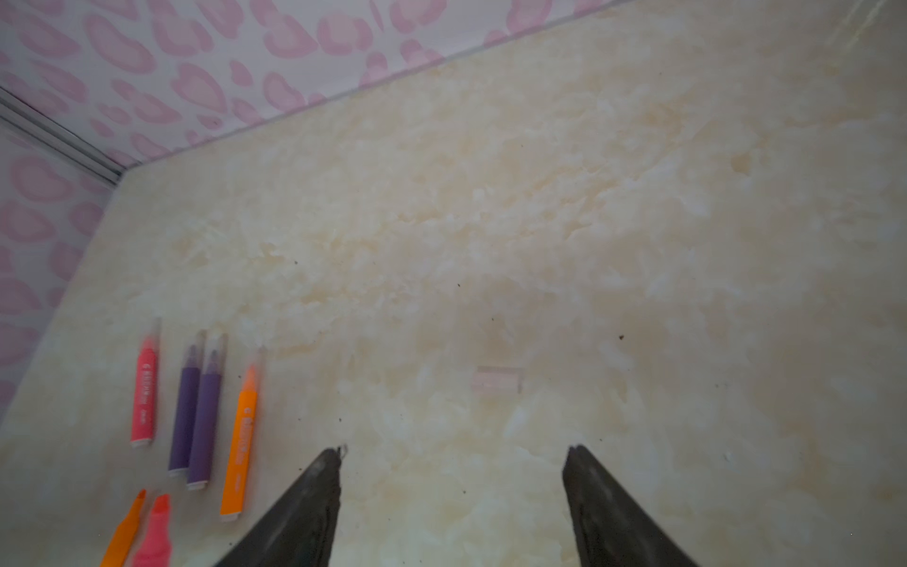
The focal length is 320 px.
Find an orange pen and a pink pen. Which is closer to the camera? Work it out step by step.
Orange pen: pixel (241, 445), depth ≈ 28.4 cm
Pink pen: pixel (146, 367), depth ≈ 35.6 cm
Compare the depths: 28.4 < 35.6
Closer: orange pen
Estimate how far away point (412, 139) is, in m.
0.388
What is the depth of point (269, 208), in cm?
41.7
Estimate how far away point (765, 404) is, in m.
0.201
